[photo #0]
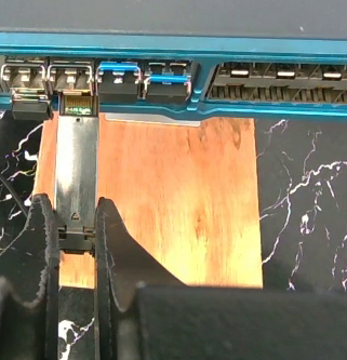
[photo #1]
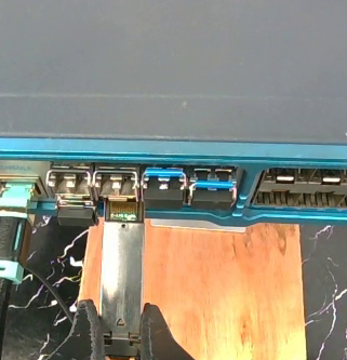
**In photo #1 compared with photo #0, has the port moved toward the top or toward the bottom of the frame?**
Toward the bottom

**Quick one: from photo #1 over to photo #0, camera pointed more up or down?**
Down

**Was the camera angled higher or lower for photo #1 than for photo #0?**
Higher

